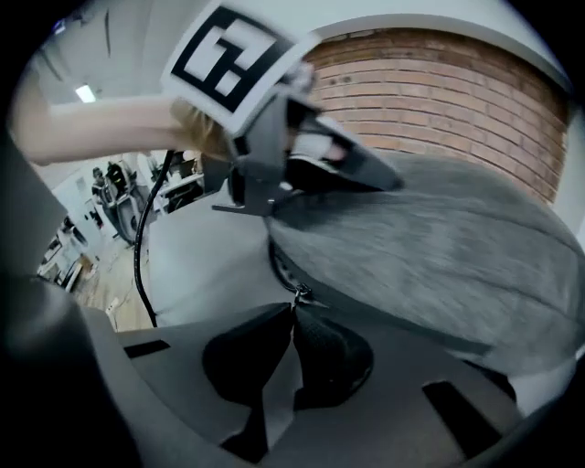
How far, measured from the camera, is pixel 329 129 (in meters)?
0.09

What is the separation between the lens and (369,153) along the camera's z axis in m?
0.10

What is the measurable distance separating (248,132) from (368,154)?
9.6cm

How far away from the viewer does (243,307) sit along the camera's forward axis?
0.14 meters

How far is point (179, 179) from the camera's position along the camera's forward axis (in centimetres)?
135.4

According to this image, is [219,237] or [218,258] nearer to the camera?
[218,258]

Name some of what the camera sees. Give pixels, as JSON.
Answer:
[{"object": "bag", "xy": [439, 247]}]

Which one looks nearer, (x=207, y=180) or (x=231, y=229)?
(x=231, y=229)

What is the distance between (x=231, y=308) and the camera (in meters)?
0.14

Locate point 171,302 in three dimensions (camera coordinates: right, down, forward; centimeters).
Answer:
(-17.5, 9.8, 15.0)

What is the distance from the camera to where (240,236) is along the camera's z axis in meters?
0.25

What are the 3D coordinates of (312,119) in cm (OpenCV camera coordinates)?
(1.4, -8.2, 8.2)

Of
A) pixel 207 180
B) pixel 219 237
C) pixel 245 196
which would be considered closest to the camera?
pixel 245 196

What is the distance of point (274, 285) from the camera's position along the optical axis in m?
0.16

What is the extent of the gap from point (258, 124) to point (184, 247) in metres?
0.29

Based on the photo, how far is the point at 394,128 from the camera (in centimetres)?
40.6

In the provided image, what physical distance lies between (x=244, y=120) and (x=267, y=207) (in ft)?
0.26

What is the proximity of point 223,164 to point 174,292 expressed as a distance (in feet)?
3.81
